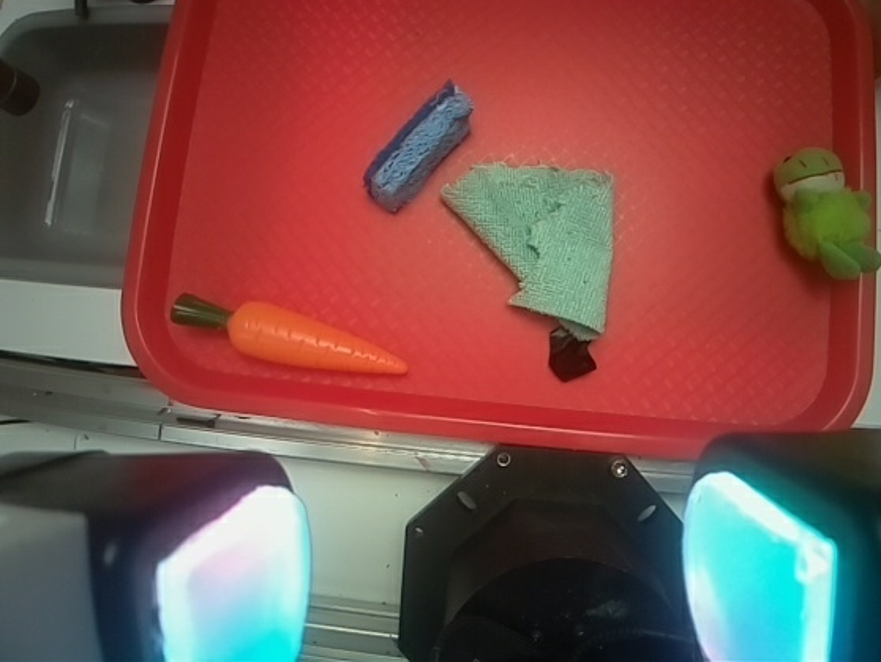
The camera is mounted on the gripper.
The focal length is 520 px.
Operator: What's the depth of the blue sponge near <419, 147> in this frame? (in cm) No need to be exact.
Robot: Around 27 cm.
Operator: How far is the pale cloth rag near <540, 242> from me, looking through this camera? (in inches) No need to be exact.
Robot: The pale cloth rag near <540, 242> sits about 11 in away.
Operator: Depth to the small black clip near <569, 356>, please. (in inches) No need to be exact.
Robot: Depth: 11 in.
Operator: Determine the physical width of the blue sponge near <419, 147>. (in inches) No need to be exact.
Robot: It measures about 1 in.
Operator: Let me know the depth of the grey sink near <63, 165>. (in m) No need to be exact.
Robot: Roughly 0.30 m from the viewpoint.
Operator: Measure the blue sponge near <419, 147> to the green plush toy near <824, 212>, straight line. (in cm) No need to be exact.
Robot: About 21 cm, straight-line.
